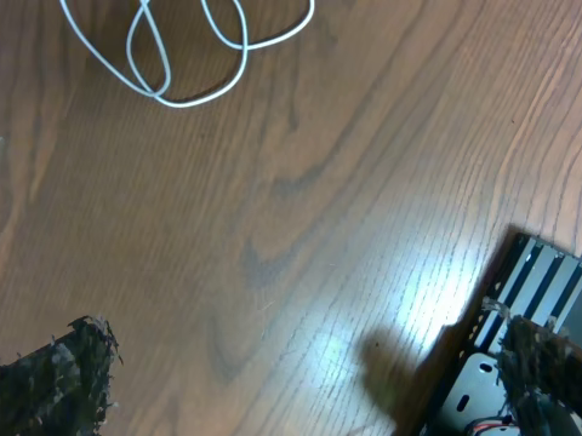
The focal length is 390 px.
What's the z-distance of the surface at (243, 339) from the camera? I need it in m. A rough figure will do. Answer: 0.35m.
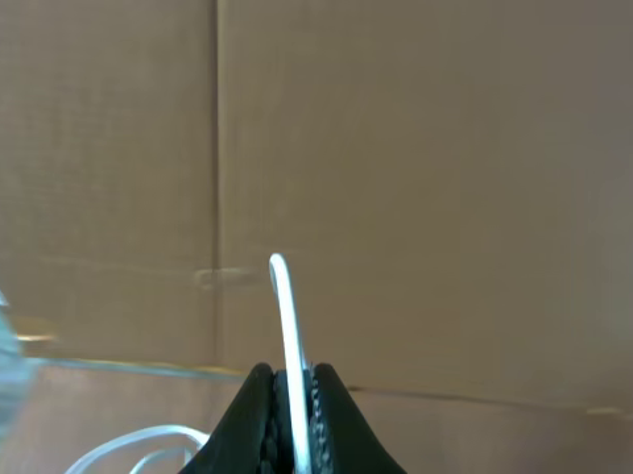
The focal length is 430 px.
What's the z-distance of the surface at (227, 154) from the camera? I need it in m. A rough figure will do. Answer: 0.27m.
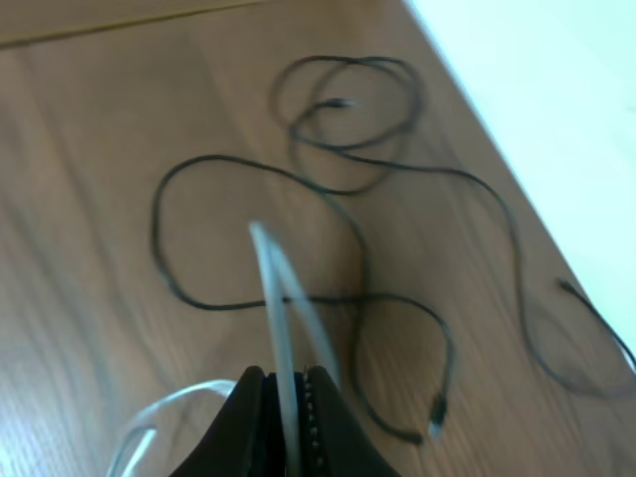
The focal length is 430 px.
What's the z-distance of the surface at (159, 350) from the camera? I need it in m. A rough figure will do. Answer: 0.39m.
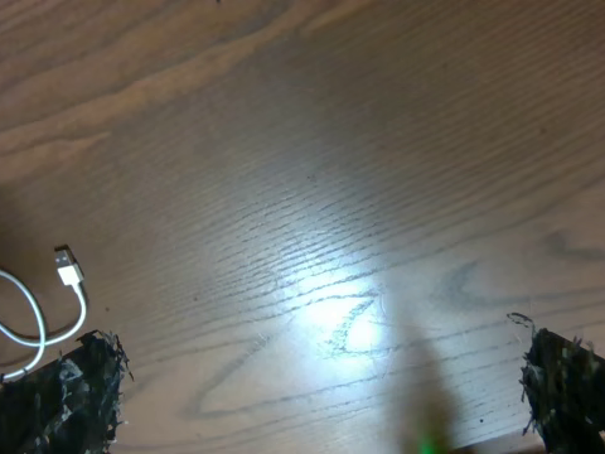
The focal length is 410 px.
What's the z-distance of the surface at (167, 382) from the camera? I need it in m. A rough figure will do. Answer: 0.34m.
